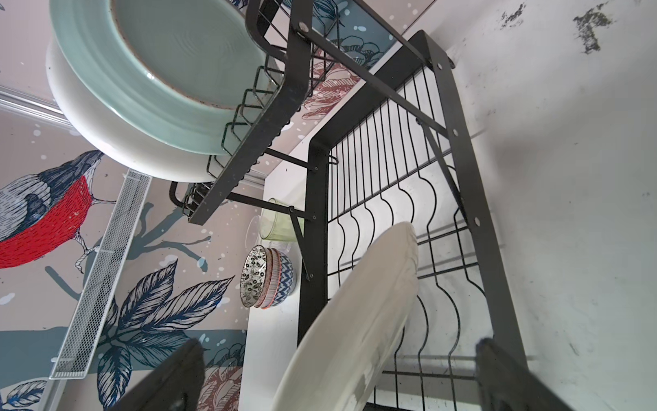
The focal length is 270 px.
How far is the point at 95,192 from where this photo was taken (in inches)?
28.67

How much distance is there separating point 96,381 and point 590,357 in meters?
0.861

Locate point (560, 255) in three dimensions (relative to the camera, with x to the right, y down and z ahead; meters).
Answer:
(0.199, 0.040, 0.228)

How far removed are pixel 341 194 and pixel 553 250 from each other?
1.053ft

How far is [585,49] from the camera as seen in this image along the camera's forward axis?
0.805 feet

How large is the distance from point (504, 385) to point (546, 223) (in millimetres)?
227

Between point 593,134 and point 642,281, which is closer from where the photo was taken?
point 642,281

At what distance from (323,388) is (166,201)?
838mm

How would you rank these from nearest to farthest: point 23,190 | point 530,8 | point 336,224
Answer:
point 530,8 → point 336,224 → point 23,190

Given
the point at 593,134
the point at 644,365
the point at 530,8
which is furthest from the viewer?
the point at 530,8

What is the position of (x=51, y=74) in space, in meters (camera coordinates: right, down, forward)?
(-0.228, -0.101, 0.232)

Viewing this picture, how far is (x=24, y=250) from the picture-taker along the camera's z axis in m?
0.628

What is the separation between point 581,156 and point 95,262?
0.875 m

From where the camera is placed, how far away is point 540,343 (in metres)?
0.229

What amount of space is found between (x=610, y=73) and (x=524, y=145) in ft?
0.270

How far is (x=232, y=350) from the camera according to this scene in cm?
79.7

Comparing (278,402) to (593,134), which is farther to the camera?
(593,134)

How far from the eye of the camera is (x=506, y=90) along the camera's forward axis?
0.301 m

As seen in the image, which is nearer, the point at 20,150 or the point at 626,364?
the point at 626,364

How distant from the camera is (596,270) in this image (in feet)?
0.676

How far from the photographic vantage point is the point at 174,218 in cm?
81.5

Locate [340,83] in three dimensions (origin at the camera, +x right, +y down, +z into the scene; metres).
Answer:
(0.030, -0.268, 0.634)

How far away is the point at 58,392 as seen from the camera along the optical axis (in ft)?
1.876
